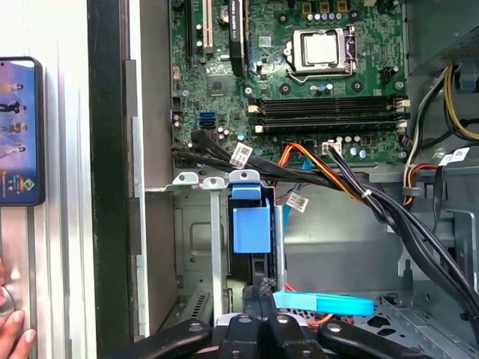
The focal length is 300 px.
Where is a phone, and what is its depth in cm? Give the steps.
Pixel: (19, 131)
Edges: (22, 57), (22, 205)
Apparent span = 205 - 57 = 148 px
Real span ~ 16.5 cm
Distance = focal length * real span / apparent span = 300 * 16.5 / 148 = 33.4 cm
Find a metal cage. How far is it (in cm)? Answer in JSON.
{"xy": [195, 239], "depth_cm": 32.5}
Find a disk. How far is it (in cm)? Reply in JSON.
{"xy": [251, 225], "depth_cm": 17.0}
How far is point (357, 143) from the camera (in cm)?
30.3
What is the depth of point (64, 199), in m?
0.34
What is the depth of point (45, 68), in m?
0.34
